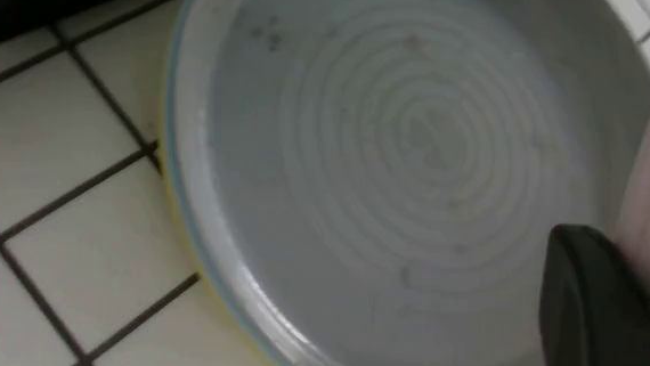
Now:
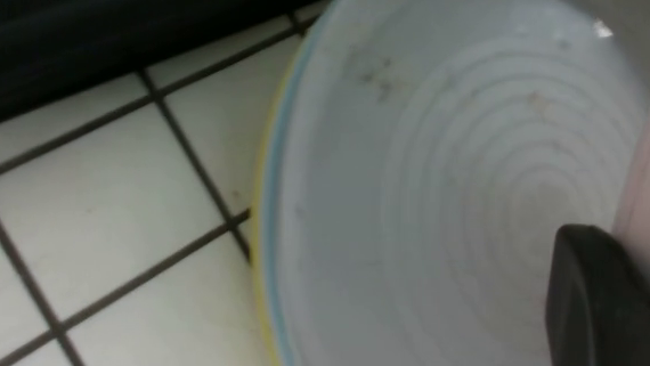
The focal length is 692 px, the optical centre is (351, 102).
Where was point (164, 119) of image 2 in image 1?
[77, 65]
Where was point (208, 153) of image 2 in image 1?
[120, 91]
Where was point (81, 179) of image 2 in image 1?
[7, 115]
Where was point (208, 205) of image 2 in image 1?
[124, 136]
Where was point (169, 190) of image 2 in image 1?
[87, 123]
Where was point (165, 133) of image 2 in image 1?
[80, 76]
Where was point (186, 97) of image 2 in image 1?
[97, 45]
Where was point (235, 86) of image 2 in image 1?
[141, 34]
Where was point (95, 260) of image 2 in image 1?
[25, 182]
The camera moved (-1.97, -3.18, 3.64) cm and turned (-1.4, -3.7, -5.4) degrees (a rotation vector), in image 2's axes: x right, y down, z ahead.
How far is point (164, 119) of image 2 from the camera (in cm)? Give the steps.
In image 1: (77, 65)
Lens distortion: small
Corrected for the turn = (77, 65) rotated by (1.4, 3.7, 5.4) degrees = (132, 26)
Disparity in y = 26 - 119 = -93 px
Pixels from centre = 26 - 102 = -76 px
Depth = (focal length · move down - pixels from centre · move ahead) / disparity = (692 · (-3.18) - (-76) · 3.64) / (-93) = (-2200.56 - (-276.64)) / (-93) = -1923.92 / (-93) = 20.7 cm
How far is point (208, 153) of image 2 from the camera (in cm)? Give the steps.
In image 1: (120, 91)
Lens distortion: small
Corrected for the turn = (120, 91) rotated by (1.4, 3.7, 5.4) degrees = (171, 55)
Disparity in y = 55 - 153 = -98 px
Pixels from centre = 55 - 102 = -47 px
Depth = (focal length · move down - pixels from centre · move ahead) / disparity = (692 · (-3.18) - (-47) · 3.64) / (-98) = (-2200.56 - (-171.08)) / (-98) = -2029.48 / (-98) = 20.7 cm
